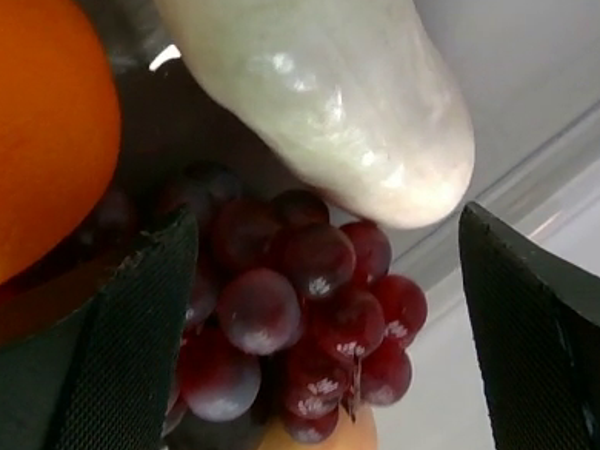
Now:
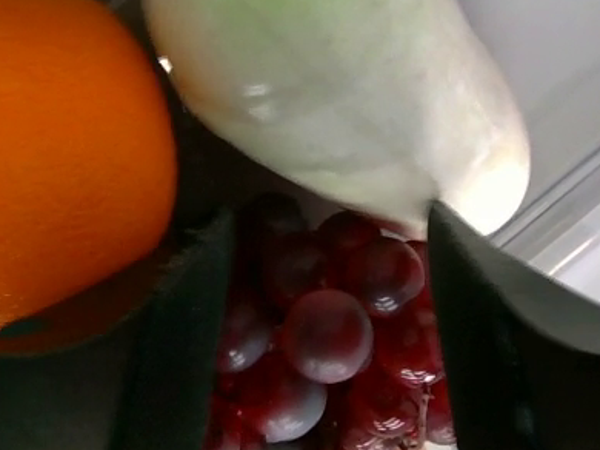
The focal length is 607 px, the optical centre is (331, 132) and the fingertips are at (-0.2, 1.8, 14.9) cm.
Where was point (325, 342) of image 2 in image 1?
[259, 320]
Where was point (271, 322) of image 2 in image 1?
[218, 285]
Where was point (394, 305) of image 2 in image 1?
[327, 287]
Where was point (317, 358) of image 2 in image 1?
[252, 334]
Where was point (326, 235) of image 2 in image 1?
[278, 207]
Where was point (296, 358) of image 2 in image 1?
[231, 333]
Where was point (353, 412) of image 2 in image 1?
[291, 375]
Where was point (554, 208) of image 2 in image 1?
[522, 184]
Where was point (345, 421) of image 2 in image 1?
[285, 382]
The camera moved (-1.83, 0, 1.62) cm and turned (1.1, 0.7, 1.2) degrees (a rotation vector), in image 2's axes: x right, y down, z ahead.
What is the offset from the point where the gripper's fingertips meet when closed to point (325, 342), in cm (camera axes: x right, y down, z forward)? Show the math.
In image 1: (259, 320)
Lens distortion: small
Corrected for the turn = (259, 320) rotated by (-1.1, -0.7, -1.2) degrees = (255, 335)
Parallax in x = 255 - 325 = -70 px
Pixels from centre = 255 - 331 = -76 px
Depth = (focal length * move right - pixels from centre * move ahead) / parallax = (607 * (-1.83) - (-76) * 1.62) / (-70) = (-1110.81 - (-123.12)) / (-70) = -987.69 / (-70) = 14.1 cm
Right of the camera = (x - centre x) * depth / focal length = (325 - 331) * 14.1 / 607 = -0.1 cm
Down from the camera = (y - centre y) * depth / focal length = (342 - 132) * 14.1 / 607 = 4.9 cm
Offset = (right, down, depth) - fingertips = (-0.1, 4.9, 14.1) - (-0.2, 1.8, 14.9) = (0.1, 3.1, -0.8) cm
If I closed now, would that point be between the fingertips? maybe
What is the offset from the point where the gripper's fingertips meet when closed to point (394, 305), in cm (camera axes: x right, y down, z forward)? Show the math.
In image 1: (327, 287)
Lens distortion: small
Corrected for the turn = (327, 287) rotated by (-1.1, -0.7, -1.2) degrees = (323, 300)
Parallax in x = 323 - 394 = -71 px
Pixels from centre = 323 - 331 = -8 px
Depth = (focal length * move right - pixels from centre * move ahead) / parallax = (607 * (-1.83) - (-8) * 1.62) / (-71) = (-1110.81 - (-12.96)) / (-71) = -1097.85 / (-71) = 15.5 cm
Right of the camera = (x - centre x) * depth / focal length = (394 - 331) * 15.5 / 607 = 1.6 cm
Down from the camera = (y - centre y) * depth / focal length = (305 - 132) * 15.5 / 607 = 4.4 cm
Offset = (right, down, depth) - fingertips = (1.6, 4.4, 15.5) - (-0.2, 1.8, 14.9) = (1.8, 2.6, 0.6) cm
If I closed now, would that point be between the fingertips? no
